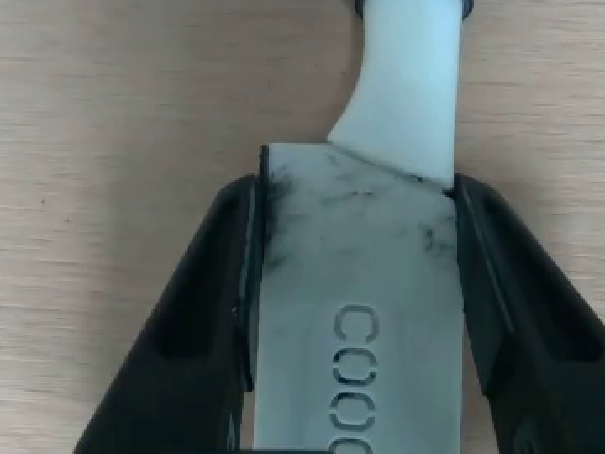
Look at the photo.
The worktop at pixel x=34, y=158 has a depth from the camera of 14.7 cm.
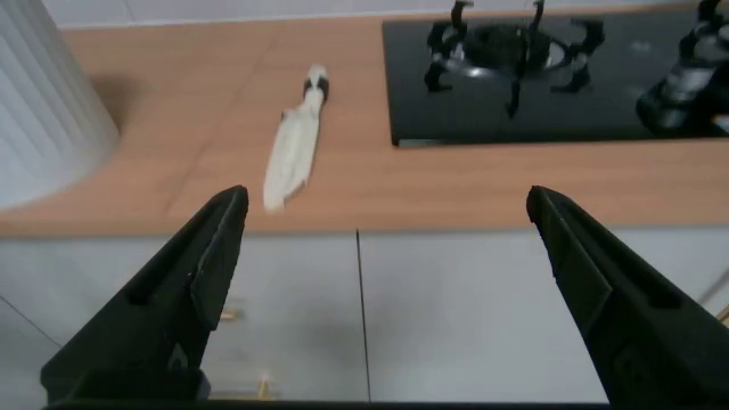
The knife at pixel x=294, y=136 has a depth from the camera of 36.1 cm.
